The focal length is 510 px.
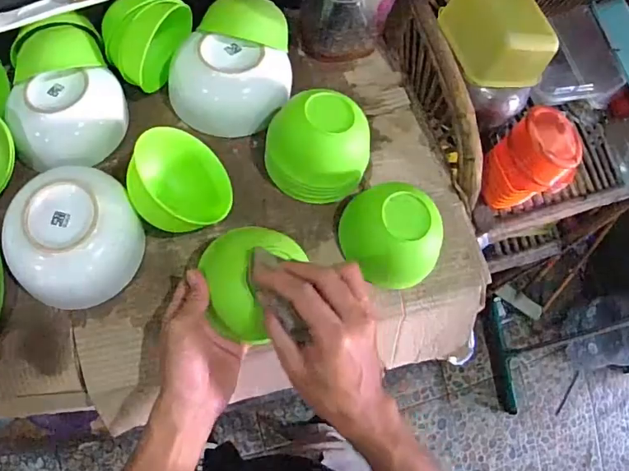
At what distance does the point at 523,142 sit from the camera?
0.579 metres

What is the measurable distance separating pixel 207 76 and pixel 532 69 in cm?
42.6

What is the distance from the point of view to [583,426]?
157.1 centimetres

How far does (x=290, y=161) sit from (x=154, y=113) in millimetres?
174

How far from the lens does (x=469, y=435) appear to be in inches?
57.89

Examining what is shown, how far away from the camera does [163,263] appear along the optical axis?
1.609 feet

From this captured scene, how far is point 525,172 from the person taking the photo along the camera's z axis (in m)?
0.595

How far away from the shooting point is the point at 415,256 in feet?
1.663

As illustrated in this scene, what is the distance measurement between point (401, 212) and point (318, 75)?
0.231 meters

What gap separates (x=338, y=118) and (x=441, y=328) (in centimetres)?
26.2

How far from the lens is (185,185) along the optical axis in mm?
510

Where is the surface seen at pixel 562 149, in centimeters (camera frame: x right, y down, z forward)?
(31.3, -10.8, 57.1)

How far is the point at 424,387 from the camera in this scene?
4.875 feet

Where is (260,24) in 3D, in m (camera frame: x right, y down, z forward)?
(-0.053, -0.242, 0.539)

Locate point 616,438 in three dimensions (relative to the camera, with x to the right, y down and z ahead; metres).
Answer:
(1.230, 0.739, 1.607)

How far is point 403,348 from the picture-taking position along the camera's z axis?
56.7 cm
